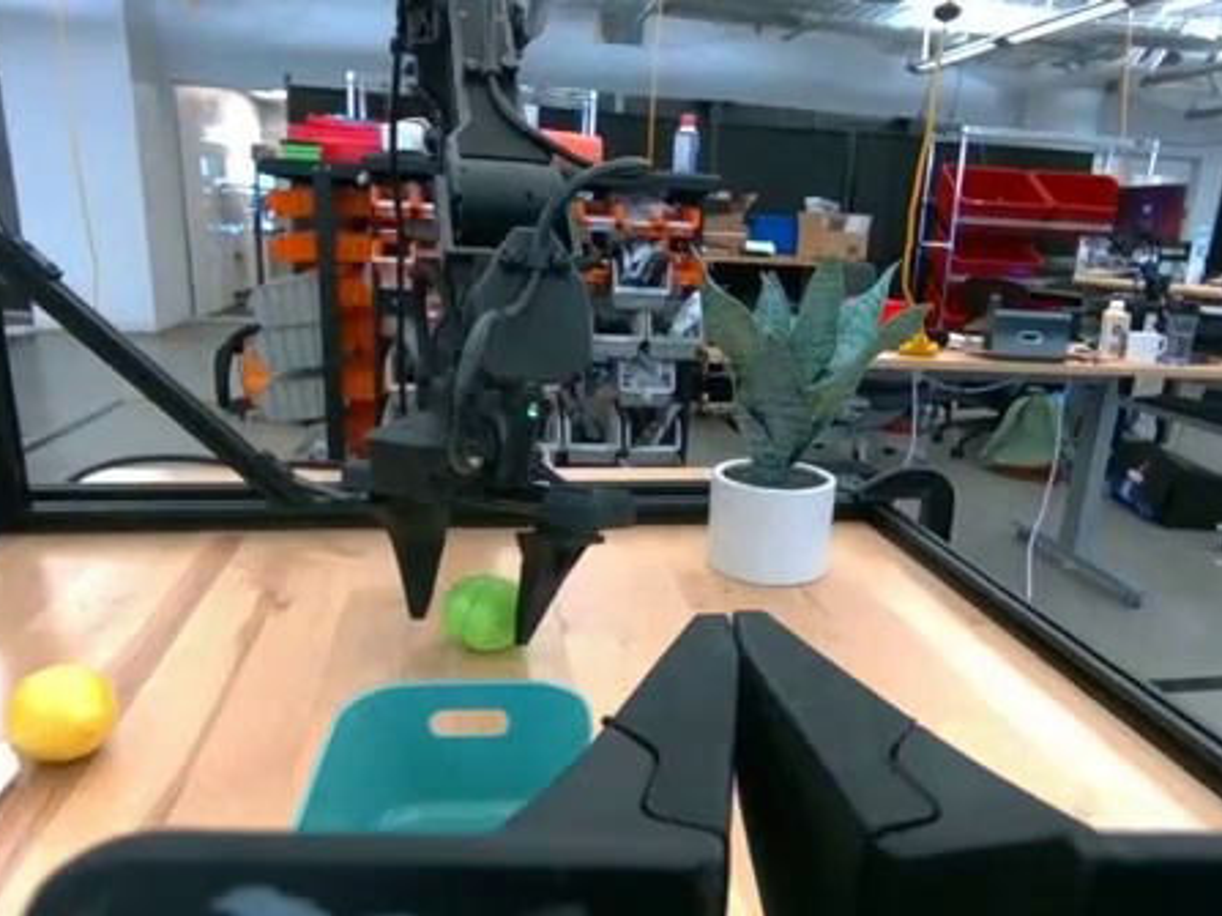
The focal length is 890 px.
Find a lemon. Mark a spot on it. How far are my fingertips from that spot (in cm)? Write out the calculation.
Where the fingertips would meet: at (726, 645), depth: about 10.9 cm
Lemon: at (64, 709), depth: about 39.5 cm
Forward = object depth - fingertip depth = 39.5 - 10.9 = 28.6 cm
Right of the fingertips: about -27.0 cm
Down from the fingertips: about 7.8 cm
Straight-line distance = sqrt(forward^2 + right^2 + down^2) = sqrt(28.6^2 + (-27.0)^2 + 7.8^2) = 40.1 cm
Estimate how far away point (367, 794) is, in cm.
37.2
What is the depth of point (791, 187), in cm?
380.5
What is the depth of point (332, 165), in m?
2.204
